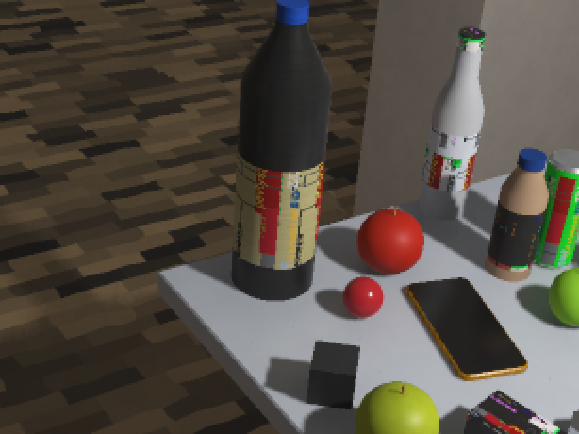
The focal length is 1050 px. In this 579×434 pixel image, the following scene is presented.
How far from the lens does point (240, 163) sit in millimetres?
1048

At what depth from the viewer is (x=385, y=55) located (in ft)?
8.080

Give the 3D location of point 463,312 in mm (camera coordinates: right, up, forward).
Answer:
(184, -101, 1097)

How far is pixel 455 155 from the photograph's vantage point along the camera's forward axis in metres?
1.223

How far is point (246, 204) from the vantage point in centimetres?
105.9

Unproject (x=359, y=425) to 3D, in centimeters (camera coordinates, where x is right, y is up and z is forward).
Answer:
(6.0, -17.9, 89.3)

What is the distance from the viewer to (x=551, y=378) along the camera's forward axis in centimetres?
102.6

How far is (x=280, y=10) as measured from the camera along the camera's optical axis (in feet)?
3.193

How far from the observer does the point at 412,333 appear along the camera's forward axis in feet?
3.524

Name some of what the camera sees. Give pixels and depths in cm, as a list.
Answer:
- ball (363, 297): 106.3 cm
- bottle (280, 159): 101.6 cm

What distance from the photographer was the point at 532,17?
223.5cm
